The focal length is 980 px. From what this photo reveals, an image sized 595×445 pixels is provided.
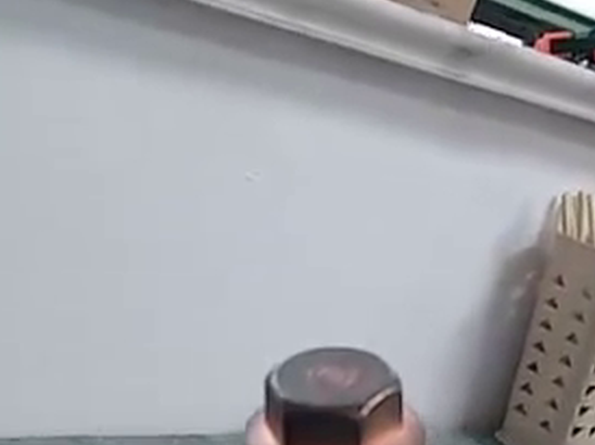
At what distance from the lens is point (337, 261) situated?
597 mm

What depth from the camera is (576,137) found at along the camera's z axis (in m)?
0.67

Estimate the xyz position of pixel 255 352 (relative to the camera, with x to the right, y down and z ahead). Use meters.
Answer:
(-0.026, 0.078, 0.585)

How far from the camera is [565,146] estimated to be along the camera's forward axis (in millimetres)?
669

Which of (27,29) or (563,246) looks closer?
(27,29)

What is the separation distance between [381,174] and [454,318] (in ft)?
0.42

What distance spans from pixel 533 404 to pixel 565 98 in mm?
208

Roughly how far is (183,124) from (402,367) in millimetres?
234

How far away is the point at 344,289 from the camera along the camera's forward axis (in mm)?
606

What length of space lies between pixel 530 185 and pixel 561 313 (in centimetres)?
9.0

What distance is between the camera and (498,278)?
26.47 inches

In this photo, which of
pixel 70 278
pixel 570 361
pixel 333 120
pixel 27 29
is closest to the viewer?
pixel 27 29

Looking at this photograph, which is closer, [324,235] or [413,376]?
[324,235]

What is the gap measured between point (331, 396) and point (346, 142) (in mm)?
467

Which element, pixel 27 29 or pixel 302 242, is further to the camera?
pixel 302 242

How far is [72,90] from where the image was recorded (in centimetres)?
48.9

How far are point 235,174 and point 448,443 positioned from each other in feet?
0.82

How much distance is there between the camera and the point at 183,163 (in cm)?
52.9

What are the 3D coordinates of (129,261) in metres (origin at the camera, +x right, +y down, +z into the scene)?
(-0.089, 0.021, 0.529)

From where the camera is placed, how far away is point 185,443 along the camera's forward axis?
22.15 inches

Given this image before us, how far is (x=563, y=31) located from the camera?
3.521ft

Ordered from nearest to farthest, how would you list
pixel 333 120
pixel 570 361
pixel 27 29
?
pixel 27 29 → pixel 333 120 → pixel 570 361

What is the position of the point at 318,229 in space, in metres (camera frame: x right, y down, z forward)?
(0.012, 0.004, 0.583)
